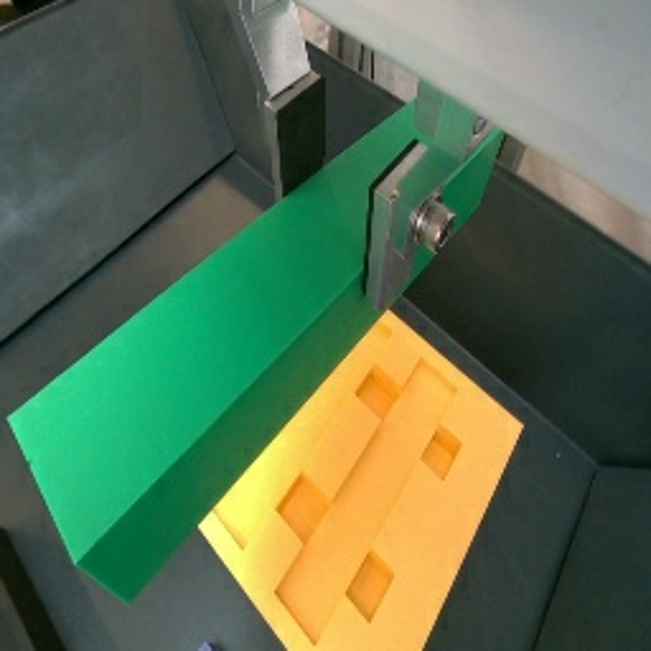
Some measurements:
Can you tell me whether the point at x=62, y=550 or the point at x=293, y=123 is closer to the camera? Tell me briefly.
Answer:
The point at x=293, y=123 is closer to the camera.
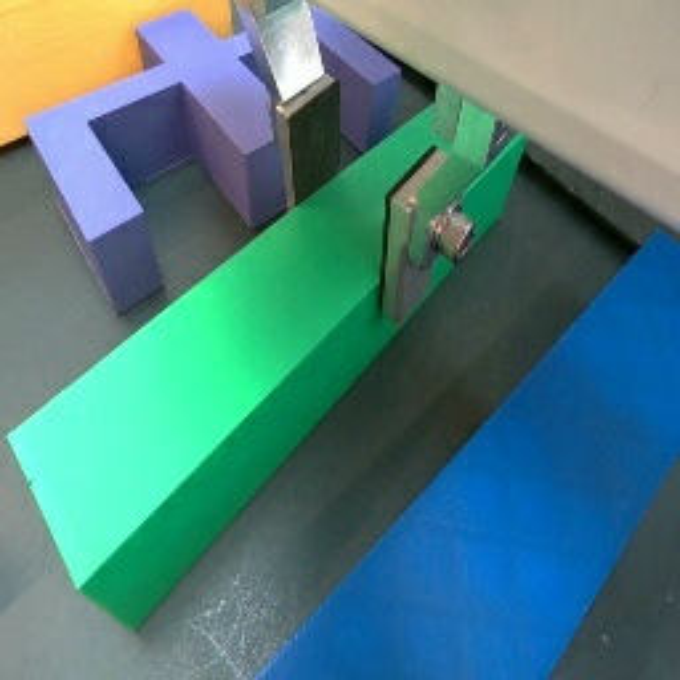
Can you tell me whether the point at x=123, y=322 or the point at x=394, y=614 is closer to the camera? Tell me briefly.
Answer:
The point at x=394, y=614 is closer to the camera.
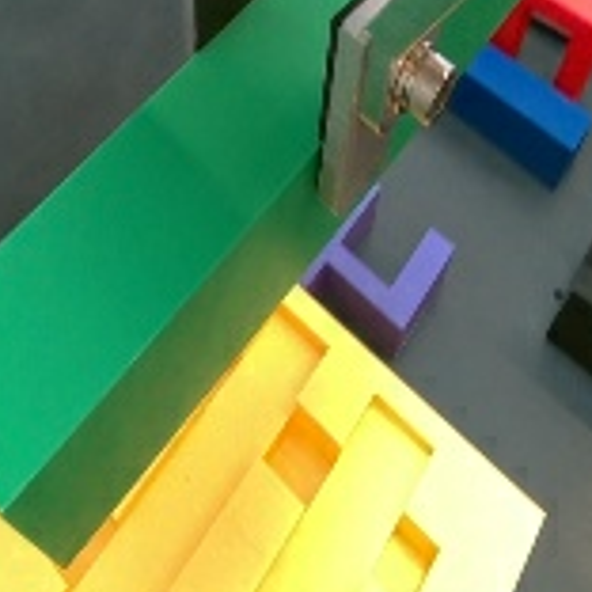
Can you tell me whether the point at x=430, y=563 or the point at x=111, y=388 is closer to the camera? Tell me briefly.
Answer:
The point at x=111, y=388 is closer to the camera.
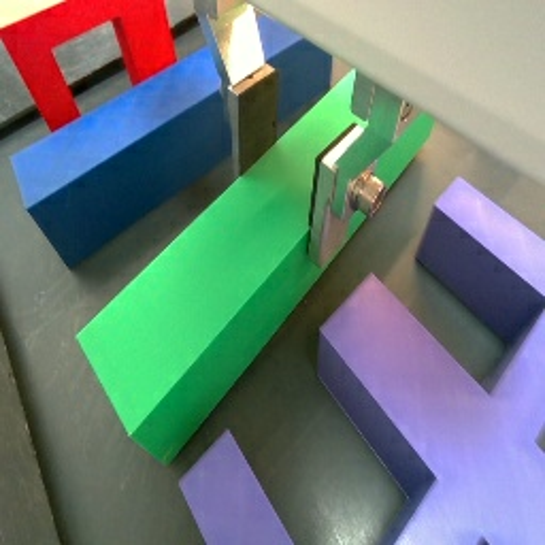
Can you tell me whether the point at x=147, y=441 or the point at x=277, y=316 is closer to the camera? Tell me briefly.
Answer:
The point at x=147, y=441 is closer to the camera.
